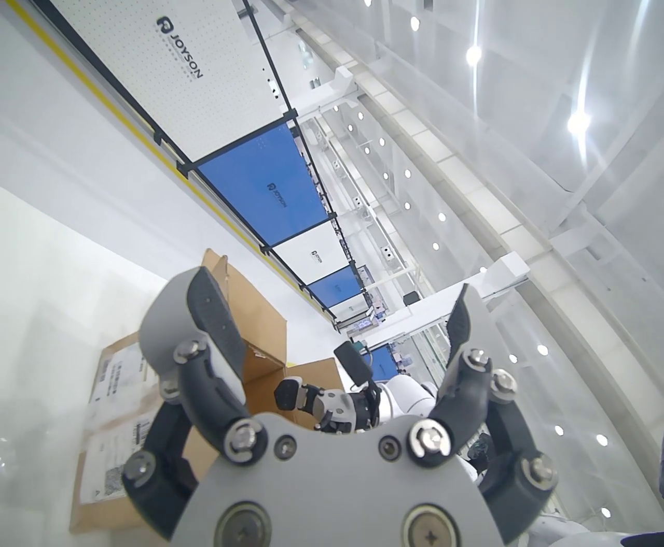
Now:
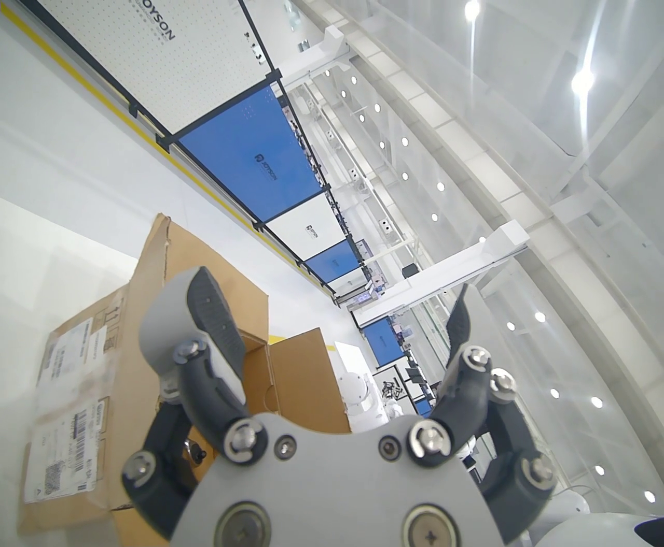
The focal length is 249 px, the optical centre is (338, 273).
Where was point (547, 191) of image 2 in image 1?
[545, 225]
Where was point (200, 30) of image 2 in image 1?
[226, 71]
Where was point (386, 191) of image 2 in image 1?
[389, 220]
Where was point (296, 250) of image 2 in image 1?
[300, 275]
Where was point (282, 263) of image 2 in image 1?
[286, 286]
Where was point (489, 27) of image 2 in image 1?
[490, 71]
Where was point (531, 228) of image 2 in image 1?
[531, 260]
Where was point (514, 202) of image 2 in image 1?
[514, 235]
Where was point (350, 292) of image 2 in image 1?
[351, 318]
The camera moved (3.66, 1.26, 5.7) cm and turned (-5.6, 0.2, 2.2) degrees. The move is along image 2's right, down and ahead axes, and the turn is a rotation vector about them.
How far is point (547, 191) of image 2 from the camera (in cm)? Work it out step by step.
Same point in image 1: (545, 225)
Lens distortion: too large to triangulate
Depth by eye ≈ 459.0 cm
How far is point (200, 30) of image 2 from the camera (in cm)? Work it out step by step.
Same point in image 1: (226, 71)
Lens distortion: too large to triangulate
Depth by eye ≈ 152.9 cm
